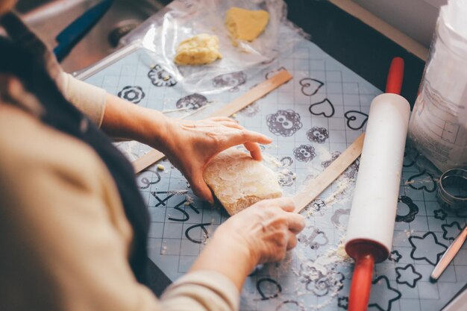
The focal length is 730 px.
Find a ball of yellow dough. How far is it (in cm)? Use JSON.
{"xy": [198, 50], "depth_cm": 120.6}
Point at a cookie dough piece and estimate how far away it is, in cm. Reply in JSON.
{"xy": [240, 180], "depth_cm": 103.6}
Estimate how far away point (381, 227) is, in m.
0.948
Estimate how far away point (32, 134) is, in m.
0.689
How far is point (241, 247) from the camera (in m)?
0.919
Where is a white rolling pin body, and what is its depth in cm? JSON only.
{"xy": [380, 174], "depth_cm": 99.9}
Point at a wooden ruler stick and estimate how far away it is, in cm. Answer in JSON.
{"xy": [224, 112], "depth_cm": 114.7}
